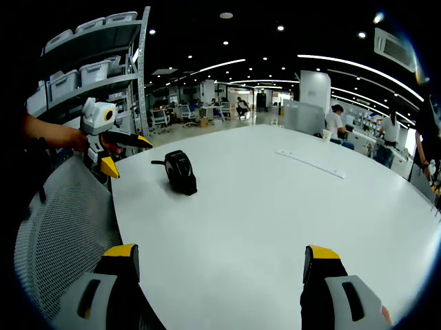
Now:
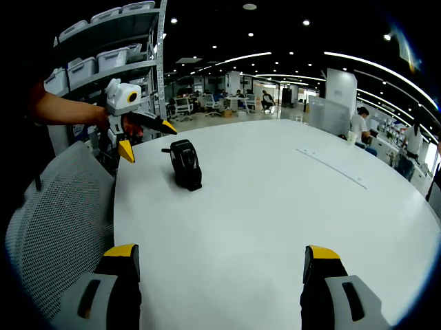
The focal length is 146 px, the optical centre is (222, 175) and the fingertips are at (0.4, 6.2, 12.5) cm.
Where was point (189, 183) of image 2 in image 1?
[186, 188]
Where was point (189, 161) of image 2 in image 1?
[186, 169]
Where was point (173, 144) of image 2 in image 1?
[168, 154]
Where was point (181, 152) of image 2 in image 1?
[177, 162]
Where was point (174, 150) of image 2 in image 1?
[170, 160]
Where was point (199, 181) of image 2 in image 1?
[195, 187]
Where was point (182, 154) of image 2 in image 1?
[178, 163]
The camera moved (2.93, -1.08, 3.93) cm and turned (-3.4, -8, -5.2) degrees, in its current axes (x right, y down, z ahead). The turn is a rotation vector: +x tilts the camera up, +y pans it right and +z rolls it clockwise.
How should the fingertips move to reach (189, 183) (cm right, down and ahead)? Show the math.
Same point in image 1: (186, 188)
Lens distortion: small
With the camera's turn undone = (186, 188) rotated by (3.4, 8, 5.2) degrees = (206, 177)
Shift in x = 206 - 189 = 17 px
Pixels from centre = 206 - 222 = -16 px
Depth = (focal length * move right - pixels from centre * move ahead) / shift = (146 * 2.93 - (-16) * 3.93) / 17 = (427.78 - (-62.88)) / 17 = 490.66 / 17 = 28.9 cm
Right of the camera = (x - centre x) * depth / focal length = (189 - 222) * 28.9 / 146 = -6.5 cm
Down from the camera = (y - centre y) * depth / focal length = (183 - 175) * 28.9 / 146 = 1.6 cm
Offset = (right, down, depth) - fingertips = (-6.5, 1.6, 28.9) - (0.4, 6.2, 12.5) = (-6.9, -4.6, 16.4) cm
If I closed now, would that point be between the fingertips? no
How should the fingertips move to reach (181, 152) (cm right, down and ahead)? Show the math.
Same point in image 1: (177, 162)
Lens distortion: small
With the camera's turn undone = (177, 162) rotated by (3.4, 8, 5.2) degrees = (200, 151)
Shift in x = 200 - 181 = 19 px
Pixels from centre = 200 - 222 = -22 px
Depth = (focal length * move right - pixels from centre * move ahead) / shift = (146 * 2.93 - (-22) * 3.93) / 19 = (427.78 - (-86.46)) / 19 = 514.24 / 19 = 27.1 cm
Right of the camera ~ -7.9 cm
Down from the camera ~ -4.3 cm
Offset = (right, down, depth) - fingertips = (-7.9, -4.3, 27.1) - (0.4, 6.2, 12.5) = (-8.3, -10.5, 14.6) cm
If I closed now, would that point be between the fingertips? no
